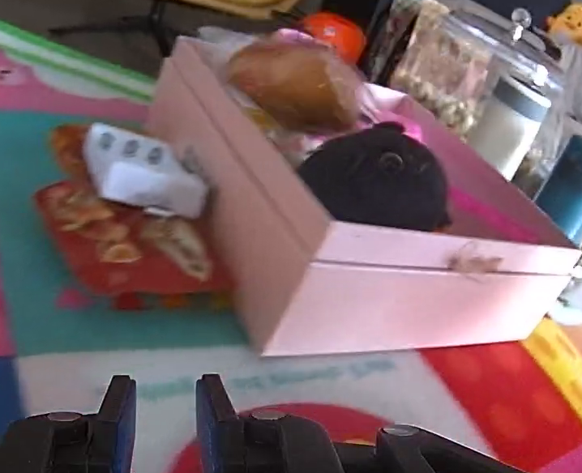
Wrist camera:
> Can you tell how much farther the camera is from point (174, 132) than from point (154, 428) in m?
Approximately 0.14 m.
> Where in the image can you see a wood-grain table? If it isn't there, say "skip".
skip
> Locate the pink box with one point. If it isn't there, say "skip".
(405, 267)
